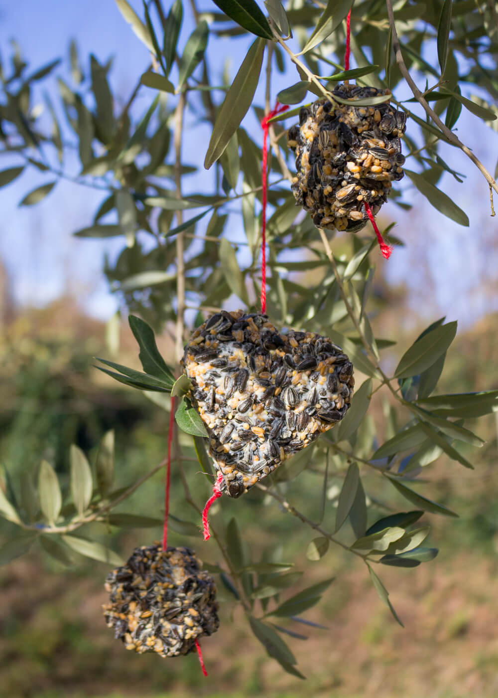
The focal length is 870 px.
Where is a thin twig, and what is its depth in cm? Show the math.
Pixel: (179, 221)
Opposite edges: (179, 361), (181, 93)
Size in pixels = √((181 - 179)² + (361 - 93)²) = 268 px
Real size ≈ 15.0 cm
Depth = focal length · real size / size in pixels = 870 · 15.0 / 268 = 48.7 cm
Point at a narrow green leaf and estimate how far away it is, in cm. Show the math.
Pixel: (235, 102)
Opposite edges: (207, 168), (261, 40)
Size in pixels = √((261 - 207)² + (168 - 40)²) = 139 px
Real size ≈ 5.5 cm
Depth = focal length · real size / size in pixels = 870 · 5.5 / 139 = 34.4 cm
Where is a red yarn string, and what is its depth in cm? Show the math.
Pixel: (263, 189)
Opposite edges: (261, 310), (275, 103)
Size in pixels = √((275 - 261)² + (310 - 103)²) = 207 px
Real size ≈ 9.1 cm
Depth = focal length · real size / size in pixels = 870 · 9.1 / 207 = 38.2 cm
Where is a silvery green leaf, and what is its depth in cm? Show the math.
Pixel: (80, 479)
Opposite edges: (76, 446), (81, 515)
Size in pixels = √((81 - 76)² + (515 - 446)²) = 69 px
Real size ≈ 4.0 cm
Depth = focal length · real size / size in pixels = 870 · 4.0 / 69 = 50.4 cm
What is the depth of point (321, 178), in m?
0.351
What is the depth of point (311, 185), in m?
0.356
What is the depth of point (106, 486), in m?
0.505
